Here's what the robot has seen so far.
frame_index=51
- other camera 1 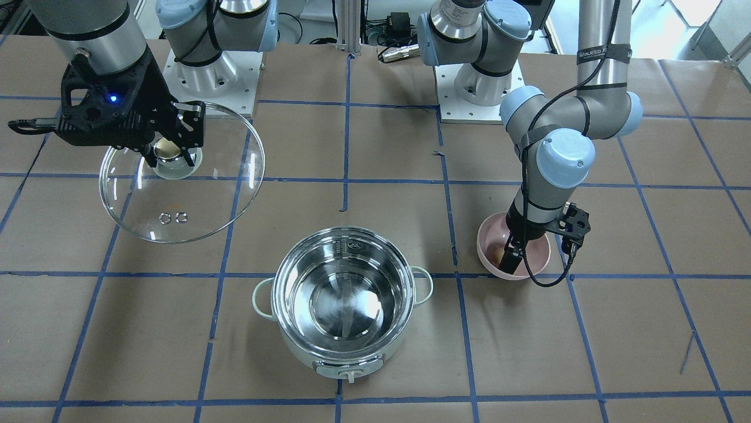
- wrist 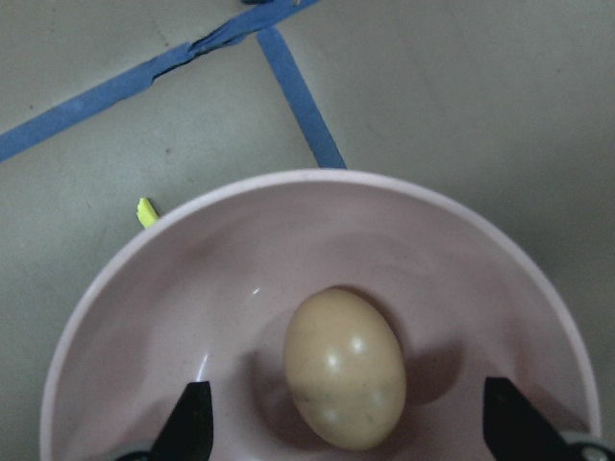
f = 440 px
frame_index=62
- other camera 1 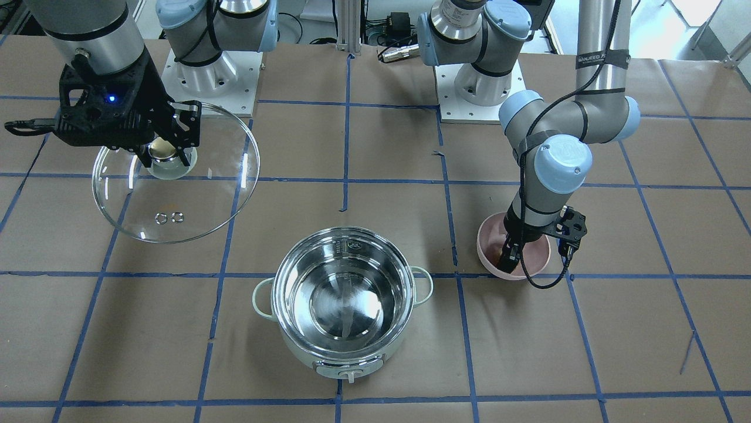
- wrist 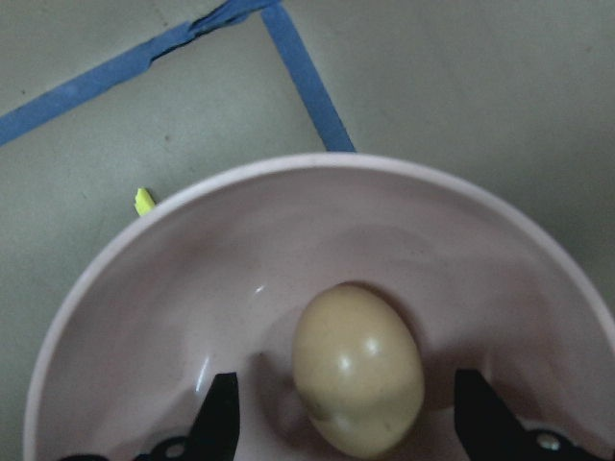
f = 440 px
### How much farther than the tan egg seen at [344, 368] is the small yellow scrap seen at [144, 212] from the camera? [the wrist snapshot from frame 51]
About 2.8 centimetres

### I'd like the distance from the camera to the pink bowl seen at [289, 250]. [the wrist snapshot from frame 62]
About 15.8 centimetres

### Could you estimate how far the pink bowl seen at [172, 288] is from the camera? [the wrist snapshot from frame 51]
About 15.5 centimetres

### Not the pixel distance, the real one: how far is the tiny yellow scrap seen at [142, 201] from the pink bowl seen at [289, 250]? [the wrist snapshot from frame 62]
About 6.2 centimetres

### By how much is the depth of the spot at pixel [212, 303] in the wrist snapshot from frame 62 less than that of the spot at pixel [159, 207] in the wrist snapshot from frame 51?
2.5 centimetres

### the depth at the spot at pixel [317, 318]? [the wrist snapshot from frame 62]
About 15.3 centimetres

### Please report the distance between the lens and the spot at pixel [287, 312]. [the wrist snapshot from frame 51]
About 18.1 centimetres

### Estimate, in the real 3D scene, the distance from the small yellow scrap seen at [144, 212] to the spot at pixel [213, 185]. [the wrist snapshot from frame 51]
About 3.0 centimetres

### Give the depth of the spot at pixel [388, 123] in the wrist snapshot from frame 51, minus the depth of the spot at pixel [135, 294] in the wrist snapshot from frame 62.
5.5 centimetres

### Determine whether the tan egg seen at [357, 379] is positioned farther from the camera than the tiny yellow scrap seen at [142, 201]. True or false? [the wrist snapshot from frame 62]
False

